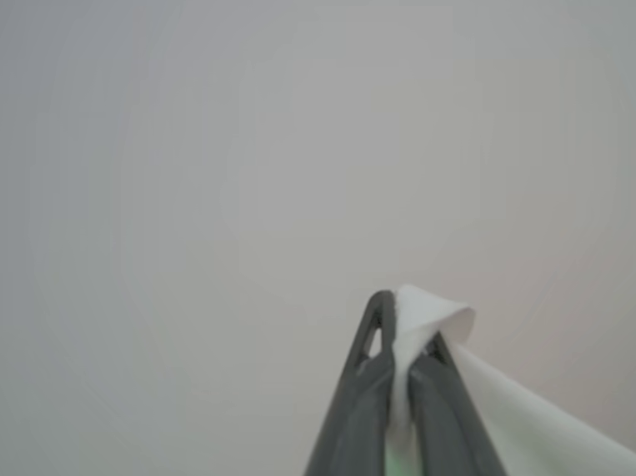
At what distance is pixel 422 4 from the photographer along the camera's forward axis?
0.408 meters

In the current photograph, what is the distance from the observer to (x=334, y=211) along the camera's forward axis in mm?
401

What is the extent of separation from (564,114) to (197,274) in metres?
0.410

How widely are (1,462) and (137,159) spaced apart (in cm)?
24.7

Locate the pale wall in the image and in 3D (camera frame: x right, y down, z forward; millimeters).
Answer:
(199, 161), at (-96, -64, 367)

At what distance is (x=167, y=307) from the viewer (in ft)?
1.129

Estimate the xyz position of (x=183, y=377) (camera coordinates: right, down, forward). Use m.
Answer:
(-0.101, 0.107, 0.338)

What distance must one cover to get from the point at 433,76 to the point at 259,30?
172 millimetres

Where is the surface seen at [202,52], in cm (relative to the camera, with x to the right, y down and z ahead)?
(-9.8, -16.2, 38.2)

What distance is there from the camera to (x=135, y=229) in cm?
35.2

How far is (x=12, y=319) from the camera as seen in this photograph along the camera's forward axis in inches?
13.55

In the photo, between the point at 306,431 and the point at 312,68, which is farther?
the point at 312,68

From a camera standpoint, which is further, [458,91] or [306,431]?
[458,91]

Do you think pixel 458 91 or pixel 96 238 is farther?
pixel 458 91

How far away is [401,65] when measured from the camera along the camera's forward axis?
1.328 ft

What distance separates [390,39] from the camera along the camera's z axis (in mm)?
406

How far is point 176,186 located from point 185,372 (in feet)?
0.487

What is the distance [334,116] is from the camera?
39.9 centimetres
